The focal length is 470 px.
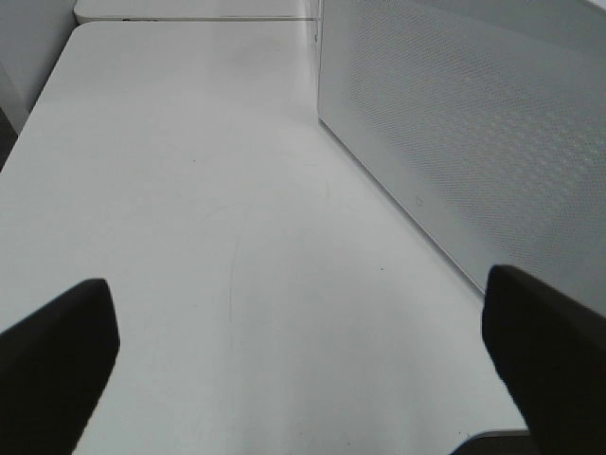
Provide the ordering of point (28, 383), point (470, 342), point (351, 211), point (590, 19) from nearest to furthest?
point (28, 383) → point (590, 19) → point (470, 342) → point (351, 211)

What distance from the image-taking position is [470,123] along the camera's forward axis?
1.120 ft

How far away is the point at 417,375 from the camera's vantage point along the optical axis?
36.0 cm

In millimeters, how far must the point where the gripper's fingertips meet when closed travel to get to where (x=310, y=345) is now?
266

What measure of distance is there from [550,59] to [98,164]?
1.426 feet

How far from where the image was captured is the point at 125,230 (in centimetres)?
44.9

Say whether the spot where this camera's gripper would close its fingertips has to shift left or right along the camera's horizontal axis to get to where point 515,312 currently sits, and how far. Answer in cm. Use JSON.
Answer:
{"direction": "right", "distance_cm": 4.9}

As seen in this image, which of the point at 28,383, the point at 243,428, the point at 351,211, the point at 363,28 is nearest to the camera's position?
the point at 28,383

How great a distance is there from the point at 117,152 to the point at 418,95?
33.2cm

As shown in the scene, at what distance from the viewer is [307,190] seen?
484 mm

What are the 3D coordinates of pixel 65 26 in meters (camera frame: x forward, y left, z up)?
(0.694, 0.346, 0.265)

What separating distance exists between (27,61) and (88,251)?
12.16 inches

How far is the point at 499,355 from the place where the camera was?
0.12 m

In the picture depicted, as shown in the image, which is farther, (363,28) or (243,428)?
(363,28)

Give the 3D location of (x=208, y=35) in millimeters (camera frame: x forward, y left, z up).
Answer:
(681, 134, 248)

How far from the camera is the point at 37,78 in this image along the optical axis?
0.61 meters

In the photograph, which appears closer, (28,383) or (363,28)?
(28,383)

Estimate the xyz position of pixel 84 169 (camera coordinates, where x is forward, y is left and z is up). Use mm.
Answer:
(503, 231, 40)

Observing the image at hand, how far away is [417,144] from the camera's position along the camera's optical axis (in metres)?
0.41

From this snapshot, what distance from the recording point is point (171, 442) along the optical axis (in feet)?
1.08

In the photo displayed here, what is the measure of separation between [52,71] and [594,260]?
64.1 cm

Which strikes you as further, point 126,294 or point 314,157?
point 314,157

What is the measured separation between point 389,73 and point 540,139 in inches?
5.92

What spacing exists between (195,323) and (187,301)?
22mm

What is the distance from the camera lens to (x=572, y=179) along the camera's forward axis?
0.932 feet

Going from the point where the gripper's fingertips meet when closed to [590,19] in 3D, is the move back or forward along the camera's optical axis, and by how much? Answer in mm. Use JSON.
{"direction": "forward", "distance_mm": 120}

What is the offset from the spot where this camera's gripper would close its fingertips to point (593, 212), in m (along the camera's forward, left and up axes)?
(0.159, -0.173, 0.028)
